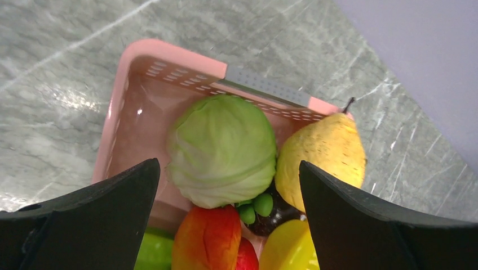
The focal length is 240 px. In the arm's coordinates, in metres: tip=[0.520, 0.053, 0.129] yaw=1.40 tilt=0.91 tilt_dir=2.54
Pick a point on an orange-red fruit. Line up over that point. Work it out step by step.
Orange-red fruit: pixel (208, 234)
Going straight down, the gripper lands at: (211, 157)
Gap right in the image ≈ -0.002 m
Gap up in the image ≈ -0.056 m
Image right, in the arm's axes = (cos(yaw), sin(yaw)) = (cos(1.40), sin(1.40)) = (0.170, 0.985)
Image up, in the arm's axes = (-sin(yaw), cos(yaw)) = (-0.985, 0.170)
Move = gap right × image right + gap up × image up = -0.002 × (0.170, 0.985) + (-0.056) × (-0.985, 0.170) = (0.055, -0.011) m
Goal = tip + move = (0.520, 0.053) + (0.055, -0.011) = (0.575, 0.042) m
Length of the move = √(0.055² + (-0.011)²) = 0.056 m
Lined up before moving (within 0.02 m)? 0.056 ≥ 0.02, so no
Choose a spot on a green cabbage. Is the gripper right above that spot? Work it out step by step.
Green cabbage: pixel (221, 138)
Going straight down, the gripper lands at: (211, 157)
Gap right in the image ≈ 0.008 m
Gap up in the image ≈ 0.015 m
Image right, in the arm's axes = (cos(yaw), sin(yaw)) = (cos(1.40), sin(1.40)) = (0.170, 0.985)
Image up, in the arm's axes = (-sin(yaw), cos(yaw)) = (-0.985, 0.170)
Move = gap right × image right + gap up × image up = 0.008 × (0.170, 0.985) + 0.015 × (-0.985, 0.170) = (-0.013, 0.010) m
Goal = tip + move = (0.520, 0.053) + (-0.013, 0.010) = (0.507, 0.063) m
Length of the move = √((-0.013)² + 0.010²) = 0.016 m
Lined up (within 0.02 m)? 0.016 < 0.02, so yes
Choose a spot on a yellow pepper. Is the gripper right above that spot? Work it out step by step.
Yellow pepper: pixel (287, 254)
Going straight down, the gripper lands at: (211, 157)
Gap right in the image ≈ 0.063 m
Gap up in the image ≈ -0.083 m
Image right, in the arm's axes = (cos(yaw), sin(yaw)) = (cos(1.40), sin(1.40)) = (0.170, 0.985)
Image up, in the arm's axes = (-sin(yaw), cos(yaw)) = (-0.985, 0.170)
Move = gap right × image right + gap up × image up = 0.063 × (0.170, 0.985) + (-0.083) × (-0.985, 0.170) = (0.092, 0.048) m
Goal = tip + move = (0.520, 0.053) + (0.092, 0.048) = (0.612, 0.101) m
Length of the move = √(0.092² + 0.048²) = 0.104 m
Lined up (within 0.02 m)? 0.104 ≥ 0.02, so no
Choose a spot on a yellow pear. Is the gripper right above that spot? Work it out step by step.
Yellow pear: pixel (324, 143)
Going straight down, the gripper lands at: (211, 157)
Gap right in the image ≈ 0.081 m
Gap up in the image ≈ 0.010 m
Image right, in the arm's axes = (cos(yaw), sin(yaw)) = (cos(1.40), sin(1.40)) = (0.170, 0.985)
Image up, in the arm's axes = (-sin(yaw), cos(yaw)) = (-0.985, 0.170)
Move = gap right × image right + gap up × image up = 0.081 × (0.170, 0.985) + 0.010 × (-0.985, 0.170) = (0.004, 0.081) m
Goal = tip + move = (0.520, 0.053) + (0.004, 0.081) = (0.524, 0.134) m
Length of the move = √(0.004² + 0.081²) = 0.081 m
Lined up (within 0.02 m)? 0.081 ≥ 0.02, so no
